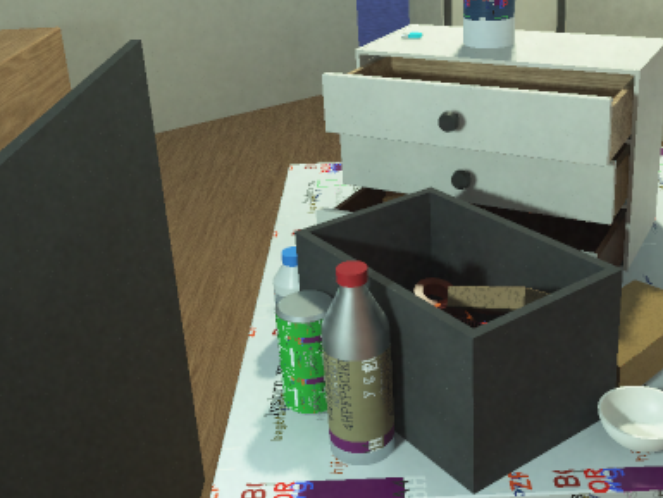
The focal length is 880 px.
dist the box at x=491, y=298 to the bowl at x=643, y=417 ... 8 inches.
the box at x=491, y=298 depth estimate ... 35 inches.
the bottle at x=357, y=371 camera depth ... 33 inches.
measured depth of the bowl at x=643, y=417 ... 36 inches.
